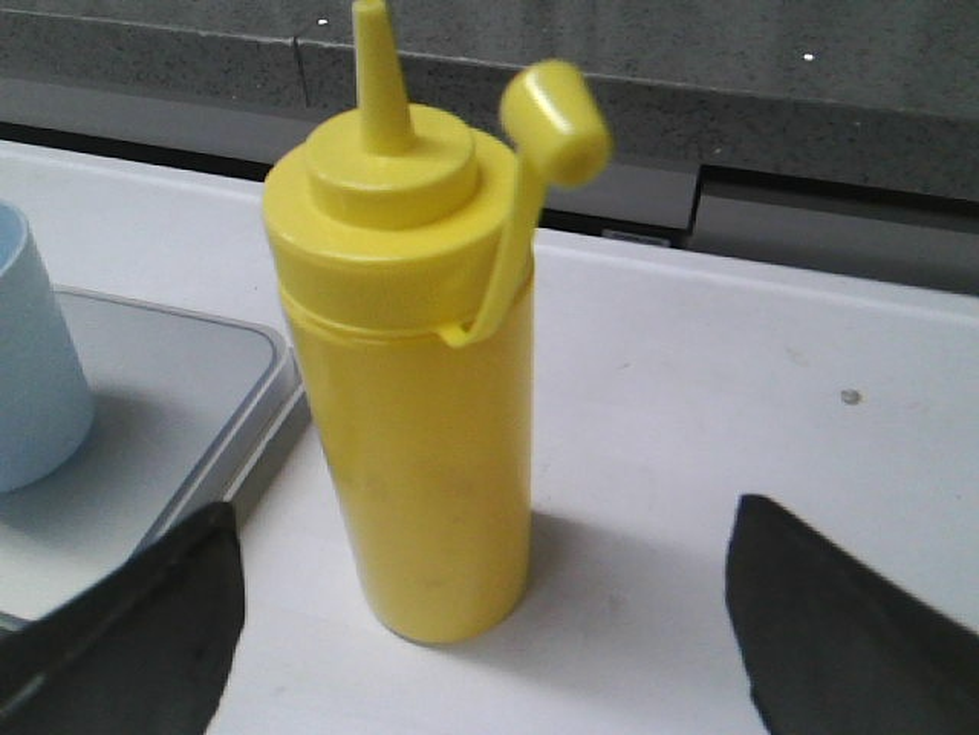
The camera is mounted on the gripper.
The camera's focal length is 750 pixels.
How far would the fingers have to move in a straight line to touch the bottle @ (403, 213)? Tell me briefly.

Something like 7.2 centimetres.

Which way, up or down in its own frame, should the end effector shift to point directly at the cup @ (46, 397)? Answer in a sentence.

Go down.

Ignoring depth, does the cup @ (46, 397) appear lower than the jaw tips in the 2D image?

No.

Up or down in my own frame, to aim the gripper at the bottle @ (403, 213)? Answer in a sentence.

It's up in the gripper's frame.

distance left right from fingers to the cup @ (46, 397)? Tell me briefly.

Roughly 14.9 centimetres left.

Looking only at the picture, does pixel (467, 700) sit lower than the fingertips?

Yes.

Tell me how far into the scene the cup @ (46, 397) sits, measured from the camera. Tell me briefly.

25.1 centimetres from the camera.

